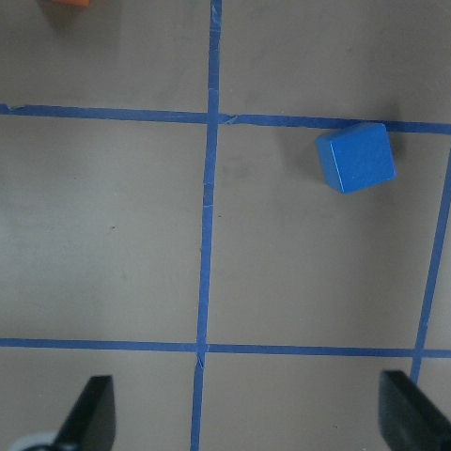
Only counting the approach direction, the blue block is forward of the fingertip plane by 22.3 centimetres.
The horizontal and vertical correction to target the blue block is 11.2 centimetres right and 9.5 centimetres up.
